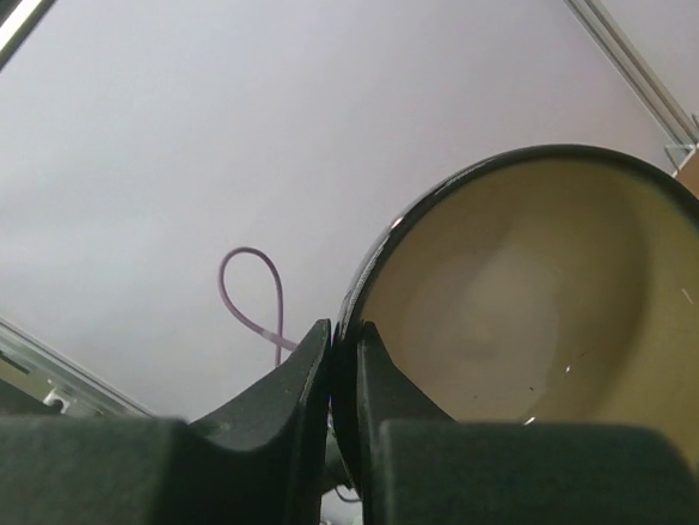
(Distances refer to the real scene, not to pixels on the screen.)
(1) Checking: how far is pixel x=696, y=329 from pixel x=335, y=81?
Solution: 74.1 centimetres
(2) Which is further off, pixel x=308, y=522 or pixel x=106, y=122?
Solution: Pixel x=106, y=122
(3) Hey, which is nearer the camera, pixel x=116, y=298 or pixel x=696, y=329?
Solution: Pixel x=696, y=329
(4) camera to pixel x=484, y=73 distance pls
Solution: 85.2 centimetres
